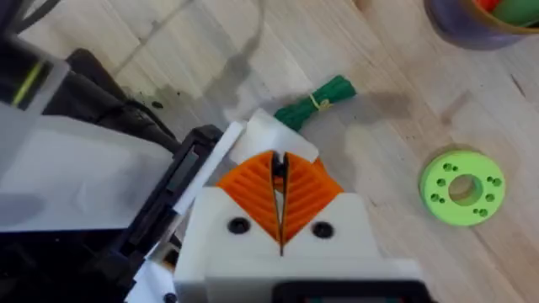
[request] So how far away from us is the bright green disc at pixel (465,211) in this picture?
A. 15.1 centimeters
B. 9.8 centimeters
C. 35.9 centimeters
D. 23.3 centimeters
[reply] C
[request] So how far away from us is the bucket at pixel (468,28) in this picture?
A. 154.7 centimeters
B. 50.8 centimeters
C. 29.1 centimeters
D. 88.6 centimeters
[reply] C
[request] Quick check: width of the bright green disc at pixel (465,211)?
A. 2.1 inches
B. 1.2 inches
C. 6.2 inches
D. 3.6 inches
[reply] D
